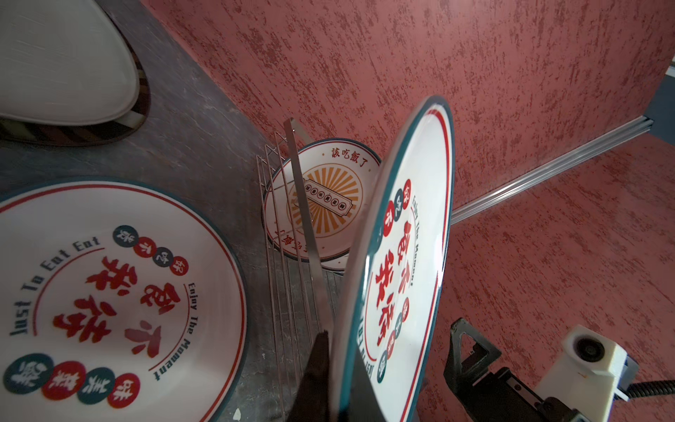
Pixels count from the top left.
How much farther away does point (305, 340) sit than point (207, 240)? [millimetres] 94 millimetres
Looking at this photo, is point (455, 390) or point (86, 237) farther from where the picture was taken? point (455, 390)
Estimate how far from the lens point (343, 359) is. [millimetres] 67 millimetres
how far away is point (305, 340) from point (455, 390)
[millimetres] 201 millimetres
depth of point (71, 202)
[millimetres] 177 millimetres
How far is it from point (373, 113) over to point (343, 359)? [millimetres] 574 millimetres
